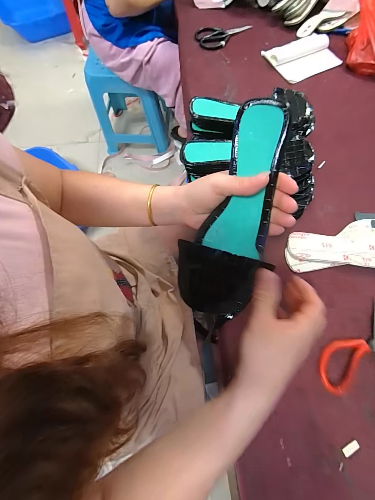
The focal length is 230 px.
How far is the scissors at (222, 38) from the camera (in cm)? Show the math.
Edge pixels: (197, 31), (251, 28)
Real span parallel to the image plane ≈ 18.0 cm
Apparent span = √((251 − 197)² + (31 − 28)²) = 54 px
Distance from the camera = focal length × real span / apparent span = 230 × 18.0 / 54 = 76.7 cm
